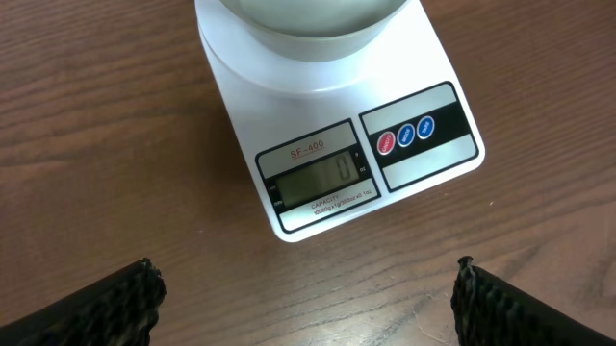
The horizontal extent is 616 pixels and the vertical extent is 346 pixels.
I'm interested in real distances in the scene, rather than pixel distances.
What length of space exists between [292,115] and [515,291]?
15.6 cm

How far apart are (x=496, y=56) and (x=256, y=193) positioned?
206 mm

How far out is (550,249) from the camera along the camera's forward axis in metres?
0.21

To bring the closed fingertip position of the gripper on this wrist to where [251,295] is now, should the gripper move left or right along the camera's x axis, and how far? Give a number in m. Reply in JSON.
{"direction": "left", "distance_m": 0.038}

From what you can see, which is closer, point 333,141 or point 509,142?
point 333,141

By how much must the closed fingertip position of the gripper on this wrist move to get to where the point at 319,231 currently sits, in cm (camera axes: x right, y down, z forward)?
(0.6, 0.3, 10.5)

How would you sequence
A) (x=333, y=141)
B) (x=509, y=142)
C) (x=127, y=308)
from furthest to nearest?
(x=509, y=142), (x=333, y=141), (x=127, y=308)

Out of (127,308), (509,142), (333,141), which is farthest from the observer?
(509,142)

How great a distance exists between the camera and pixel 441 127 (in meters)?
0.21

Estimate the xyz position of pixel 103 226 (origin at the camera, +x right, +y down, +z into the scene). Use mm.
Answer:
(-143, 36, 213)

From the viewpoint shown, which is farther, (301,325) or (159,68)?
(159,68)

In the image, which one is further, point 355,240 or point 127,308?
point 355,240

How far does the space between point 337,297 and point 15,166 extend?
0.797 ft

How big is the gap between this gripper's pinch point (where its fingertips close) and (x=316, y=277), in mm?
120

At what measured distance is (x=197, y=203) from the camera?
0.710 feet

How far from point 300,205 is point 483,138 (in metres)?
0.14

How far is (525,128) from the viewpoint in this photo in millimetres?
226

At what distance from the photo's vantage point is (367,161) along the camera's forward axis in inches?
8.03

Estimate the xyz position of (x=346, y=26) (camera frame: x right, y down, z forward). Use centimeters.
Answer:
(1.7, -7.0, 14.8)

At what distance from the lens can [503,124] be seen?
0.743 ft

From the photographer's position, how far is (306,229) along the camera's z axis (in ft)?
0.66

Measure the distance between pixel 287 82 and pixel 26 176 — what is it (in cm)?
19.7

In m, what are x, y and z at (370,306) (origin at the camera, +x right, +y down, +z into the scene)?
(0.039, 0.088, 0.207)

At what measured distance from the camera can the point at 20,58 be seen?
0.760 ft

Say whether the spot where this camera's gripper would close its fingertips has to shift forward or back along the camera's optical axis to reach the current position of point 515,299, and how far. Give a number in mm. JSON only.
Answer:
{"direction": "back", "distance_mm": 22}

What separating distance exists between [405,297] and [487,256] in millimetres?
63

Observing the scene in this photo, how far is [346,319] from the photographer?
0.20 m
